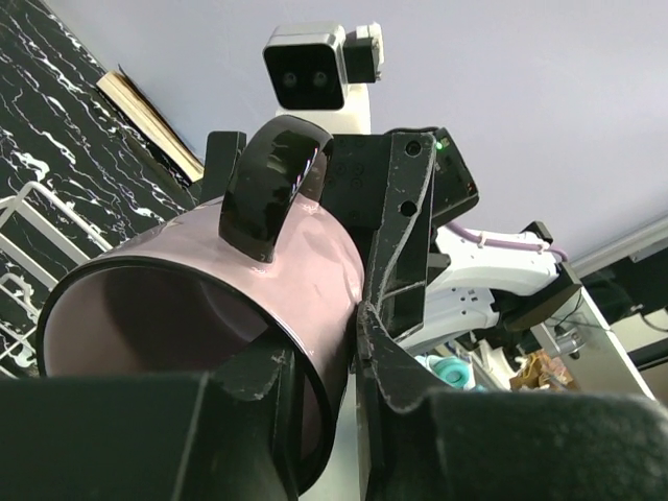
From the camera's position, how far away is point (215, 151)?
0.758 ft

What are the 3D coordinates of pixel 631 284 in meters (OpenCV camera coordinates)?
(0.651, 0.066, 0.884)

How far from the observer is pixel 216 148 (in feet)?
0.759

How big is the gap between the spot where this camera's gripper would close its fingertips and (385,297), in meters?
0.046

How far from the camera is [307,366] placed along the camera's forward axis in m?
0.103

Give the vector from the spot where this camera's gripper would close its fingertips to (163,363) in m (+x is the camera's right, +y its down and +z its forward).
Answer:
(-0.062, 0.021, 0.000)

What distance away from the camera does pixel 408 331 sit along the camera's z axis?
21.5 cm

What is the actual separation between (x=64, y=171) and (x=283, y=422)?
1.863 feet

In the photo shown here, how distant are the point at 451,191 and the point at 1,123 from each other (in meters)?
0.530

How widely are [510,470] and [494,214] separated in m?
0.825

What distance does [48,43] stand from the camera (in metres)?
0.613

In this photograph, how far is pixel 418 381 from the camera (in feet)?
0.245

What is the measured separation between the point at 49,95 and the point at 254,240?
2.064 ft

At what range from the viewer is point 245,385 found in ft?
0.232

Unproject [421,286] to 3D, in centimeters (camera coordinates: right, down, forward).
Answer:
(4.5, 1.7, 21.5)

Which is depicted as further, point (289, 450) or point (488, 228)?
point (488, 228)

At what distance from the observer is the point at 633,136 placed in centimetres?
69.3

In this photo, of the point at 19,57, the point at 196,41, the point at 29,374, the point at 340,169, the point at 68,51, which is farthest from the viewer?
the point at 196,41

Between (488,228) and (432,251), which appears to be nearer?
(432,251)

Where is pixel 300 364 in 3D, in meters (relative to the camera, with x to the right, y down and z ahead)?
(-0.009, 0.028, 0.104)

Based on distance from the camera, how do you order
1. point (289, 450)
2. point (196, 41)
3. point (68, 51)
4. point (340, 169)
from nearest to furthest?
point (289, 450) < point (340, 169) < point (68, 51) < point (196, 41)

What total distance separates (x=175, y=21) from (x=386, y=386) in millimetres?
825

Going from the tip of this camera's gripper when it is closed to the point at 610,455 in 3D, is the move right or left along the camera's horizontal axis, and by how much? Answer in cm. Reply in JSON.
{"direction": "right", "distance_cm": 2.3}

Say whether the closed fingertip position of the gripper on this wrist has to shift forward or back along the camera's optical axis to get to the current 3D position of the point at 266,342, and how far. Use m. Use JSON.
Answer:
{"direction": "back", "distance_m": 0.051}

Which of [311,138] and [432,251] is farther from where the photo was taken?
[432,251]

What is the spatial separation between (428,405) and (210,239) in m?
0.081

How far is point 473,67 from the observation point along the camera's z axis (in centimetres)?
67.8
